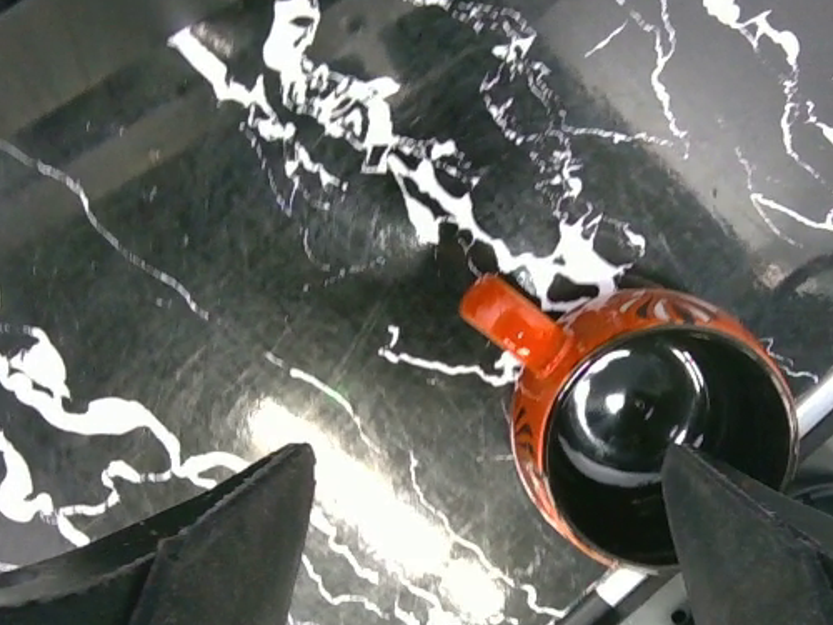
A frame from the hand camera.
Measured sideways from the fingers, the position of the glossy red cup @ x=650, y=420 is 55 mm to the right.
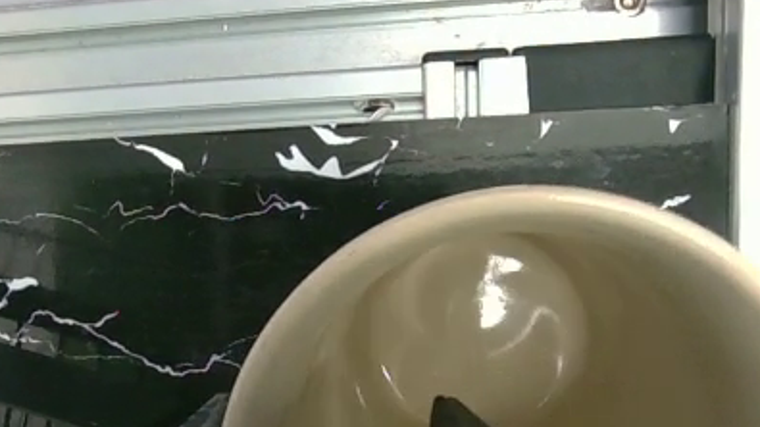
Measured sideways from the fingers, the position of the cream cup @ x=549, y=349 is 52 mm to the right.
